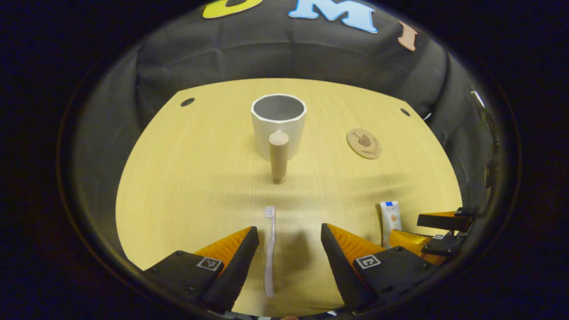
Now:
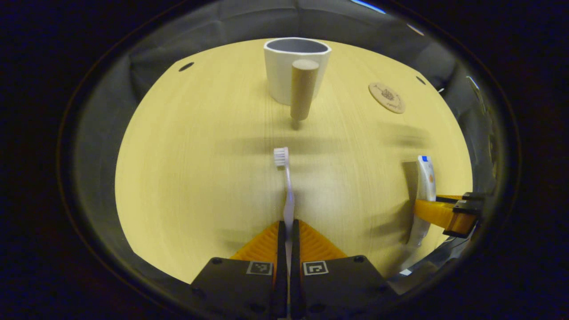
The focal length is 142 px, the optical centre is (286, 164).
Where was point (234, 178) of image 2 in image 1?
[224, 221]
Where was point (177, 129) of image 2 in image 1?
[177, 170]
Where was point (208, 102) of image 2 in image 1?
[205, 150]
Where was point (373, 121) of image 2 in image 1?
[347, 170]
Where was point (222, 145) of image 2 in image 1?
[215, 192]
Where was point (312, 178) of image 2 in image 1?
[288, 224]
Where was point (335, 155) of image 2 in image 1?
[309, 204]
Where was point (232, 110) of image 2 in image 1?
[225, 161]
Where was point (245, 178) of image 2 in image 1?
[233, 221]
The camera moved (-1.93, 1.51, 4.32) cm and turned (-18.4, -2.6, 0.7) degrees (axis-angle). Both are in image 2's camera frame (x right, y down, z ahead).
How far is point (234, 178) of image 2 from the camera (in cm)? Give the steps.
Match in image 1: (224, 221)
Lens distortion: too large to triangulate
Estimated depth ≈ 17.8 cm
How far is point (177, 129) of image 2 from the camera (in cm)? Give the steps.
Match in image 1: (177, 170)
Lens distortion: too large to triangulate
Estimated depth ≈ 20.4 cm
